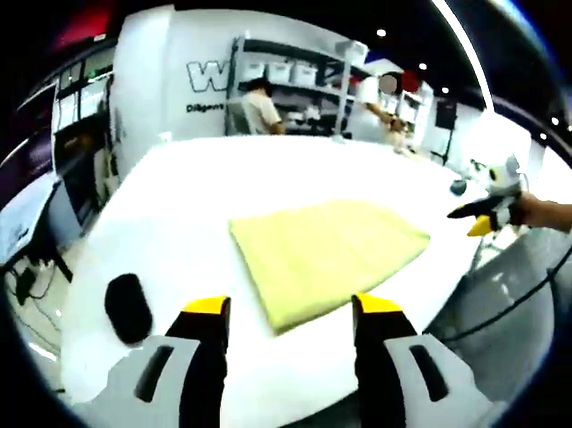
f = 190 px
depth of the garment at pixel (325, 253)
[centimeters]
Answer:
29.7 centimetres
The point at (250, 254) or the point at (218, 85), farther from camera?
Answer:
The point at (218, 85)
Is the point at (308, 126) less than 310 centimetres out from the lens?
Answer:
Yes
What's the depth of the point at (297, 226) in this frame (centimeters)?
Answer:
34.7 centimetres
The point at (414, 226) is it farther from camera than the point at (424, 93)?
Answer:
No
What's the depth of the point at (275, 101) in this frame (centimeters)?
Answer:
251.8 centimetres
